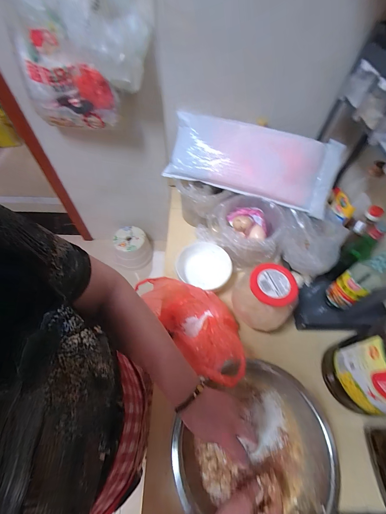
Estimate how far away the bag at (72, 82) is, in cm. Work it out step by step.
Edges: (15, 37), (115, 124)
True size ≈ 44.5 cm
Apparent size = √((115 - 15)² + (124 - 37)²) = 133 px
Focal length ≈ 230 px
Depth = focal length × true size / apparent size = 230 × 44.5 / 133 = 77.0 cm
